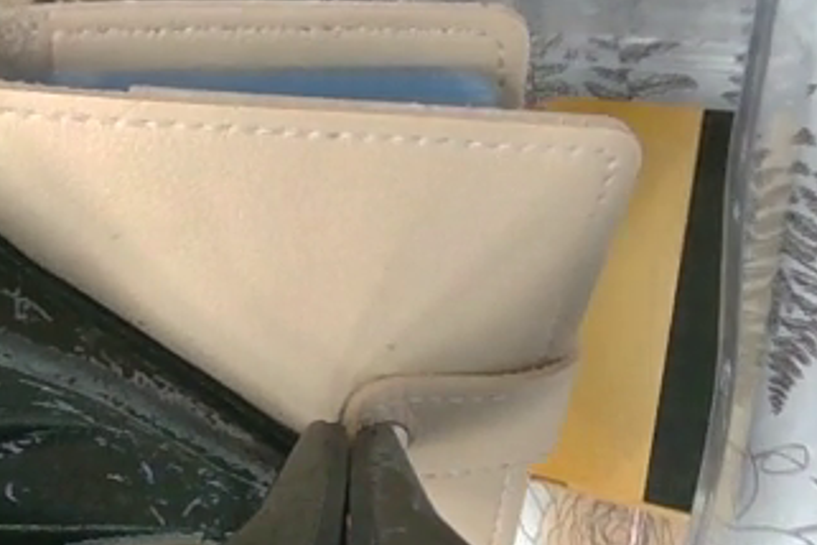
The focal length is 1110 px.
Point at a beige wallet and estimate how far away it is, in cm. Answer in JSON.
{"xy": [347, 248], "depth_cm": 12.3}
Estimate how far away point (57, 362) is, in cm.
12.3
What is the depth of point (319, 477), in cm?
12.0
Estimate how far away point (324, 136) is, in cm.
11.4
